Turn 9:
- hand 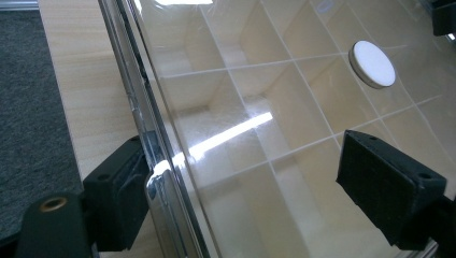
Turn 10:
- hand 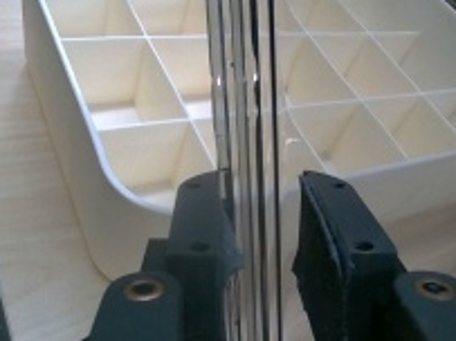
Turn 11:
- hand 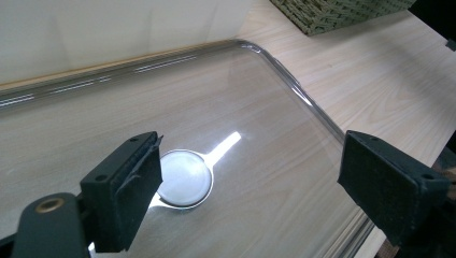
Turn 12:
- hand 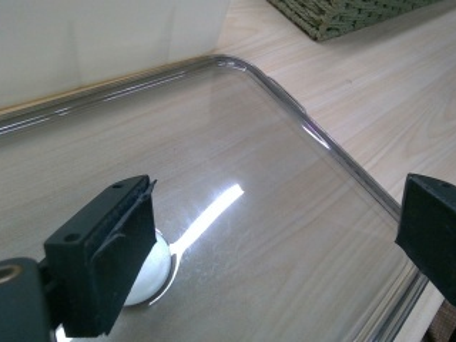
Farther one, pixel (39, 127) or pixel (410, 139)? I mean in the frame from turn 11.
pixel (410, 139)
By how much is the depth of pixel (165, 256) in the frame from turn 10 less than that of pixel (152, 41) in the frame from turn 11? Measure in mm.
104
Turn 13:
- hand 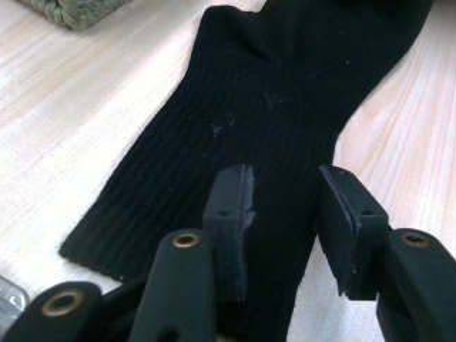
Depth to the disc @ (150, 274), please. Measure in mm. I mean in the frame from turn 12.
133
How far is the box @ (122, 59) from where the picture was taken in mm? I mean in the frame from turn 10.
270
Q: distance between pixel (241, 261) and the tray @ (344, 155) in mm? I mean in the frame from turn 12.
107
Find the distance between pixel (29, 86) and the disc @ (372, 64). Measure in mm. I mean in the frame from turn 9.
953
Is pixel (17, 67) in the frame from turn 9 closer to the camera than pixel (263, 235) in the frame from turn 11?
No.
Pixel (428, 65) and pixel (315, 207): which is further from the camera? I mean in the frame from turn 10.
pixel (428, 65)
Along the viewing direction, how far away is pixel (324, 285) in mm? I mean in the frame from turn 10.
84
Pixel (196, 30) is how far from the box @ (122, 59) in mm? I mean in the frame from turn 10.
85
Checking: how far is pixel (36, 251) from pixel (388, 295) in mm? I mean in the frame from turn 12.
171
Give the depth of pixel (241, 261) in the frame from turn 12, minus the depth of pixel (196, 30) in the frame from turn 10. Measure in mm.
-186
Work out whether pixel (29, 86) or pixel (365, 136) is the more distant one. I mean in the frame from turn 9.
pixel (29, 86)
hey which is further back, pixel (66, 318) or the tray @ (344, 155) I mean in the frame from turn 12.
tray @ (344, 155)
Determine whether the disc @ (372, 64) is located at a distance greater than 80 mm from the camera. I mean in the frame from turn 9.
Yes.
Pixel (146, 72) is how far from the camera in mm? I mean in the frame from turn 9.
77
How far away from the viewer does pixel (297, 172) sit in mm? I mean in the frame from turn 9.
188
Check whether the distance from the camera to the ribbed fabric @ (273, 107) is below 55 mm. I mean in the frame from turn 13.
No.
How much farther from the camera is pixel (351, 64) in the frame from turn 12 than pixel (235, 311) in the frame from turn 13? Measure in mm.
198
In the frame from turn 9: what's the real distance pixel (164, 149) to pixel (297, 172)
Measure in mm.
140
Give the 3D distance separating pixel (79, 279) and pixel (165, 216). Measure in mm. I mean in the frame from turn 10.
77
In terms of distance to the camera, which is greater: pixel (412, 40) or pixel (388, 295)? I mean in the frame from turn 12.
pixel (412, 40)
